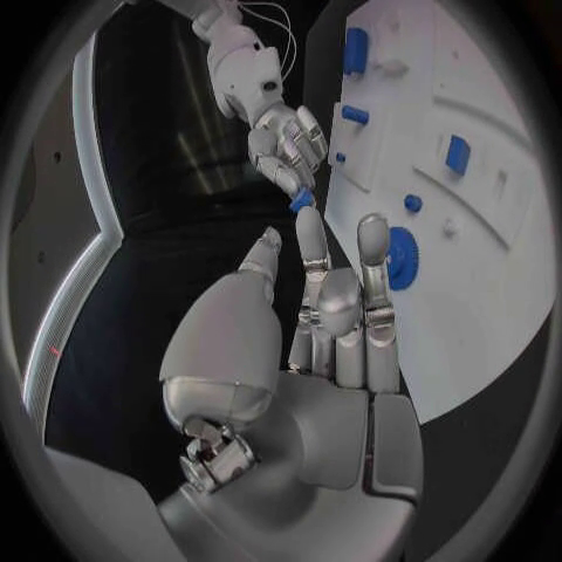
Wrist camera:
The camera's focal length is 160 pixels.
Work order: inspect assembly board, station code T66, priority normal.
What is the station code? T66
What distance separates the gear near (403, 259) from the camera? 13.9 cm
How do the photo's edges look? Dark, with a rounded fisheye vignette
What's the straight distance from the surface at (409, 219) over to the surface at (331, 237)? 23.4 cm
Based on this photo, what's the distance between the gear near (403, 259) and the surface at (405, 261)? 0.3 cm
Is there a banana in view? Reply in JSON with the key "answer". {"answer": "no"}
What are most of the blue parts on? Most of the blue parts are on a white board.
